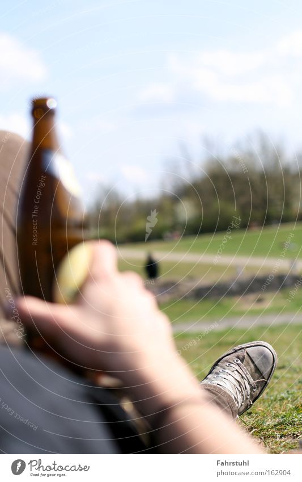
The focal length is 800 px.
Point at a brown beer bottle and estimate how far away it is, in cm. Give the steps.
Location: (47, 206)
Endpoints: (43, 298), (50, 97)
Apparent span = √((50 - 43)² + (298 - 97)²) = 201 px
Physical span ≈ 19.0 cm
Distance = focal length × physical span / apparent span = 800 × 19.0 / 201 = 75.6 cm
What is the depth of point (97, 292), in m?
0.646
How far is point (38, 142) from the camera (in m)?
0.766
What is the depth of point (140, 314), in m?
0.647
